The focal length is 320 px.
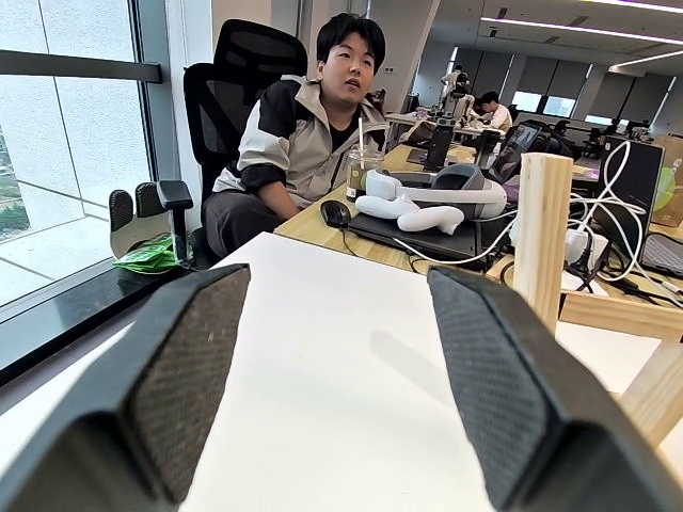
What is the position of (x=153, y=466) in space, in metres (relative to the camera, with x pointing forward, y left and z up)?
(0.058, 0.033, -0.037)

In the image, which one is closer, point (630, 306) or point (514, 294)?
point (514, 294)

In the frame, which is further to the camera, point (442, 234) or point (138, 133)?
point (138, 133)

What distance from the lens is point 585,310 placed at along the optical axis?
0.825ft

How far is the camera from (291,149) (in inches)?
40.59

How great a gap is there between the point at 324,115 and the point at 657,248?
947mm

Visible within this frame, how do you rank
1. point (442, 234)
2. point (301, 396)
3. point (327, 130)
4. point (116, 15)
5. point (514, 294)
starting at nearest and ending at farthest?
point (514, 294)
point (301, 396)
point (442, 234)
point (327, 130)
point (116, 15)

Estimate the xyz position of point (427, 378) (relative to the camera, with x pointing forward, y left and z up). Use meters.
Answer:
(0.345, -0.094, -0.122)

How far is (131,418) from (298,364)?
0.301 m

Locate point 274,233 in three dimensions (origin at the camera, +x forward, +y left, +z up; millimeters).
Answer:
(649, 130, 62)

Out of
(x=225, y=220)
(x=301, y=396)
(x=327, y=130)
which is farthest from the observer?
(x=327, y=130)

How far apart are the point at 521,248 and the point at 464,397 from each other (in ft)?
0.667

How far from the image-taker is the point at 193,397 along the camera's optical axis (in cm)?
6.9

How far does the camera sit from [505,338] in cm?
6.0

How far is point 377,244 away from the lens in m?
0.648

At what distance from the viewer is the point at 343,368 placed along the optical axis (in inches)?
13.55

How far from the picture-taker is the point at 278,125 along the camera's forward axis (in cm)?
100.0

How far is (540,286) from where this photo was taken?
241 mm

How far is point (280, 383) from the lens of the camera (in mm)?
317

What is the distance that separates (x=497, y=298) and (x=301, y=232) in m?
0.614

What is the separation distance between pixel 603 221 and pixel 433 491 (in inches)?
27.21

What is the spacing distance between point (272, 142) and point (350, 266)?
0.609 meters

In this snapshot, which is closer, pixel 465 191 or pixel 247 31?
pixel 465 191
